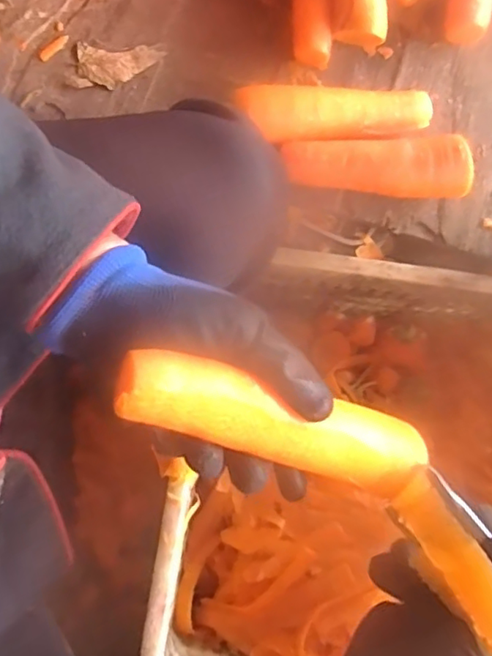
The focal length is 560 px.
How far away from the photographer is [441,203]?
0.504 m

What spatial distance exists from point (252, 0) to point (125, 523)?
2.020ft

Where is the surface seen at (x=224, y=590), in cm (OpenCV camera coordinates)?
(-1.9, 22.0, 55.2)

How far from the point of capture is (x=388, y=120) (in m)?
0.480

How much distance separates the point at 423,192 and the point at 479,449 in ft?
0.933

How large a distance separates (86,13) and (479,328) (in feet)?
1.744

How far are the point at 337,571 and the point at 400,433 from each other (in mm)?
216

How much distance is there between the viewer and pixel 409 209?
0.504 m

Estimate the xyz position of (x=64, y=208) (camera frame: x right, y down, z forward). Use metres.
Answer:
(-0.093, -0.062, 0.279)

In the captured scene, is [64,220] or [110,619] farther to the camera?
[110,619]

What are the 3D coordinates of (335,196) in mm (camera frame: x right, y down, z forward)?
(83, -123, 502)

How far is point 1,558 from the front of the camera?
0.367m

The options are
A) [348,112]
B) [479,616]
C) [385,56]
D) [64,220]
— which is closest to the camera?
[64,220]

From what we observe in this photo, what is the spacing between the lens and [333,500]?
0.552 meters

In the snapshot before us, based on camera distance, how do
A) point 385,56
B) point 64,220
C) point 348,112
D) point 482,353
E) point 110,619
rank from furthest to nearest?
point 110,619
point 482,353
point 385,56
point 348,112
point 64,220

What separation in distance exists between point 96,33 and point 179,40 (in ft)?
0.286

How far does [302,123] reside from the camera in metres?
0.469

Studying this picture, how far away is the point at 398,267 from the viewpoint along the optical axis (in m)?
0.507

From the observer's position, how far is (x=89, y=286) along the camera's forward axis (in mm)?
288

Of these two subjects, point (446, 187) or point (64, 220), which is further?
point (446, 187)

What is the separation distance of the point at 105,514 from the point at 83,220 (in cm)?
54.3

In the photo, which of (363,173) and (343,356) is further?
(343,356)

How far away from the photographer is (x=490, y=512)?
1.165 feet
